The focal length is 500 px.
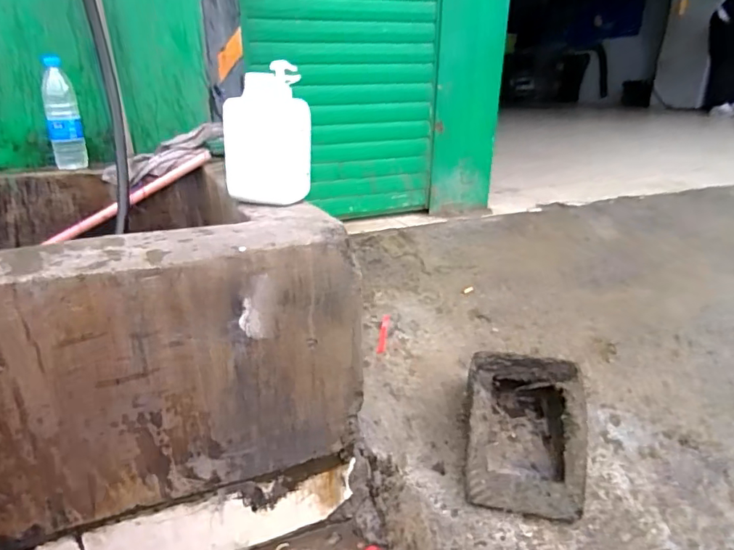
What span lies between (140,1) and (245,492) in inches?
43.94

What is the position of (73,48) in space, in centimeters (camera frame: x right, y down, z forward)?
(-61.0, -47.2, 98.1)

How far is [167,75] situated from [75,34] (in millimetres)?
222

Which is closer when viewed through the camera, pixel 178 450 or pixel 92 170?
pixel 178 450

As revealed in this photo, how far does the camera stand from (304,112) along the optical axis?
78.4 cm

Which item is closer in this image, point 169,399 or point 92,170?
point 169,399

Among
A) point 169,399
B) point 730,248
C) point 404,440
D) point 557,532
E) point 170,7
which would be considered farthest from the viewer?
point 730,248

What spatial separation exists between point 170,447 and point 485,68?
4.647ft

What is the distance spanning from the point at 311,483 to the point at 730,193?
204.3cm

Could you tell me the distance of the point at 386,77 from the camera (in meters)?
1.478

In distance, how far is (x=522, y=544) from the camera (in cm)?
73.5

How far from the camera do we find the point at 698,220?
1770 mm

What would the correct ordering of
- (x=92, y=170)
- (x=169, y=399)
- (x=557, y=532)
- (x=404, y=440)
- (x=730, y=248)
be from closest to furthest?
(x=169, y=399), (x=557, y=532), (x=404, y=440), (x=92, y=170), (x=730, y=248)

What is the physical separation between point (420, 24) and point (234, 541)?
140.5cm

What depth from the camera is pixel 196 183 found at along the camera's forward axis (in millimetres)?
1111

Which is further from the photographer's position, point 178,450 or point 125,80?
point 125,80

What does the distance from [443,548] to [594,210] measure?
54.07 inches

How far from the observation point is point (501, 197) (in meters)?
1.929

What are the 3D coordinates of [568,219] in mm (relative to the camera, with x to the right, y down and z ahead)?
(659, -183, 1706)

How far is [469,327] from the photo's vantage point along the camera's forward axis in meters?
1.160

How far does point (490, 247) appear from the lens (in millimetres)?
1492

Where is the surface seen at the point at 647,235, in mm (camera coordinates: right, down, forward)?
(865, -123, 1631)

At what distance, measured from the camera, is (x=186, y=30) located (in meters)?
1.163
